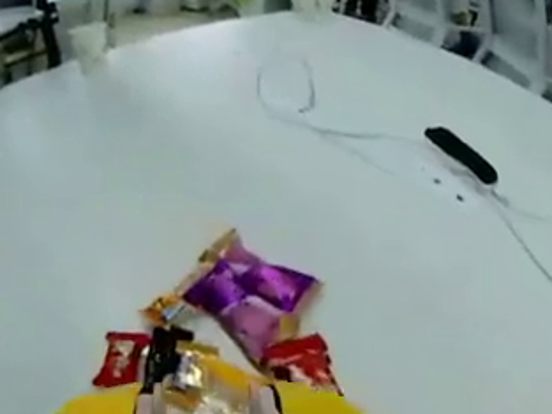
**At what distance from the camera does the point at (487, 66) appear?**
roughly 152.5 cm

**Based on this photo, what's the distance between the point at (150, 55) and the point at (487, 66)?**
roughly 160.2 cm

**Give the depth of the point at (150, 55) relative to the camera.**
roughly 66.3 cm

